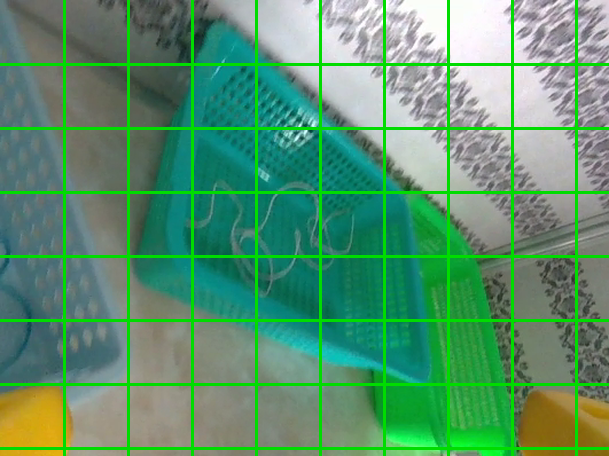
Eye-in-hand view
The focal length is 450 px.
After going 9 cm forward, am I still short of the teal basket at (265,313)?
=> Yes.
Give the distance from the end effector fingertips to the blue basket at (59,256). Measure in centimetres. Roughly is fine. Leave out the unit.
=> 23
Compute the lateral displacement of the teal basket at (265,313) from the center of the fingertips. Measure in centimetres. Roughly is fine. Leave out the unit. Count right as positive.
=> -2
